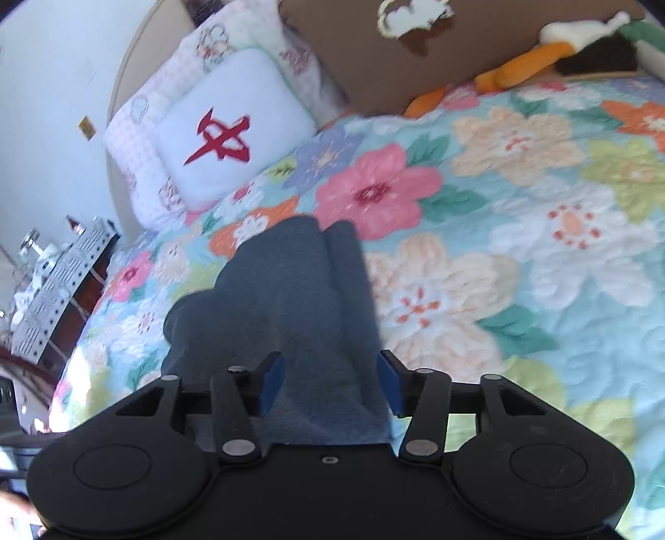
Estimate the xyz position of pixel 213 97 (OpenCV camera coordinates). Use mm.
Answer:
(-220, -362, 476)

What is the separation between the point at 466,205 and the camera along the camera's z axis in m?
0.265

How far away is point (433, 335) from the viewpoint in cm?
20.3

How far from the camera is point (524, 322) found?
17.3 cm

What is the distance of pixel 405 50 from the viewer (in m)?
0.361

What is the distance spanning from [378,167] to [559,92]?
308 millimetres

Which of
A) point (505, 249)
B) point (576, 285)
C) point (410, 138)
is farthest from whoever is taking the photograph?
point (410, 138)

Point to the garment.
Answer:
[286,302]

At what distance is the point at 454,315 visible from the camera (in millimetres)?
205

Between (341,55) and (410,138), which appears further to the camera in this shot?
(341,55)

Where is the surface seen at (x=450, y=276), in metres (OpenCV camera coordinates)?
(0.093, -0.010, 0.225)

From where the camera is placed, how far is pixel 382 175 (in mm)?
370

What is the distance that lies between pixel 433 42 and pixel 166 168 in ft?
1.982

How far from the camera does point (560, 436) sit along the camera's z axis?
0.165 ft

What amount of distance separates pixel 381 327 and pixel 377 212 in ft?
0.485

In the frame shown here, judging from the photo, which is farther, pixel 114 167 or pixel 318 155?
pixel 114 167

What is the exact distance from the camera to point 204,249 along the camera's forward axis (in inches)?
18.29

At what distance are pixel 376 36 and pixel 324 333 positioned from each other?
46.0 cm
